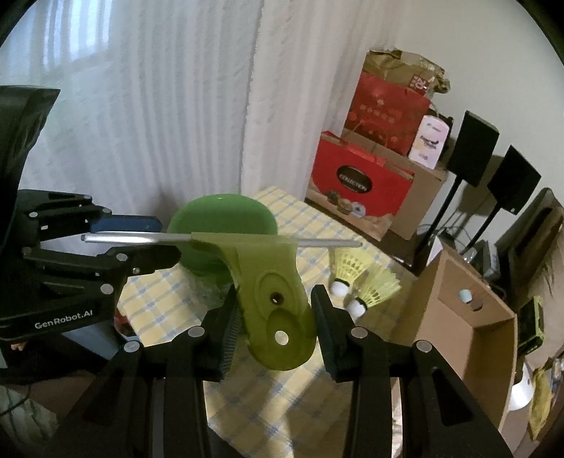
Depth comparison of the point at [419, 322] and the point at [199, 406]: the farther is the point at [419, 322].
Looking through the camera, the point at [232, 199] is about 226 millimetres away.
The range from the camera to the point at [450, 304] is 312 millimetres.
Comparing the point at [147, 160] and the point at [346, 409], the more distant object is the point at [147, 160].
